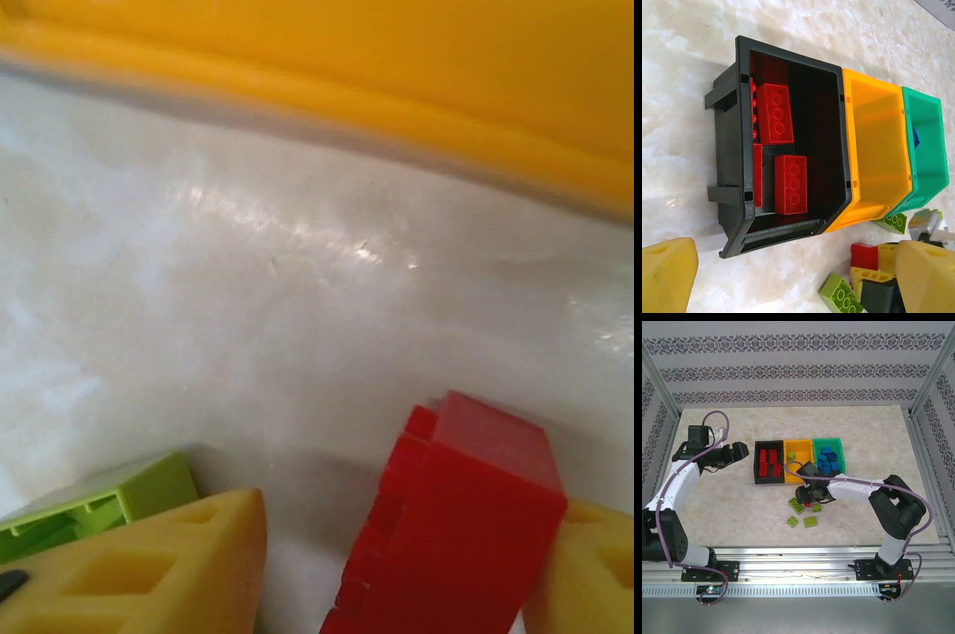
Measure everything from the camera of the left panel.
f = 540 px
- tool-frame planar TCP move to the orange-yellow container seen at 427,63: 0 inches to the right; 3 inches up
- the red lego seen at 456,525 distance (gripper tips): 1 inch
